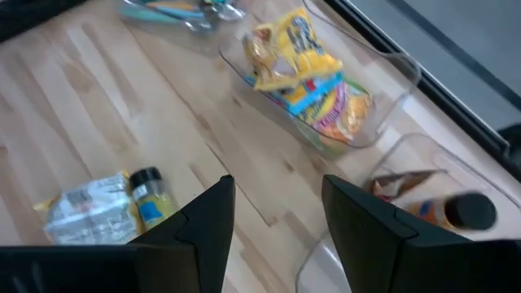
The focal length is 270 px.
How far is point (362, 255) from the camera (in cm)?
8.1
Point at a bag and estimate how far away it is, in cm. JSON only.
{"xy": [85, 207], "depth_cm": 35.8}
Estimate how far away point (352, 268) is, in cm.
8.7
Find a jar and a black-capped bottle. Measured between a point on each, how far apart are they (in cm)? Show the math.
Jar: pixel (148, 198), depth ≈ 36.2 cm
Black-capped bottle: pixel (468, 212), depth ≈ 29.1 cm
Difference in the image plane ≈ 38.4 cm
Depth difference = 36.2 - 29.1 = 7.1 cm
Distance = √(difference in the image plane² + depth difference²) = √(38.4² + 7.1²) = 39.1 cm
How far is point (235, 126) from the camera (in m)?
0.444
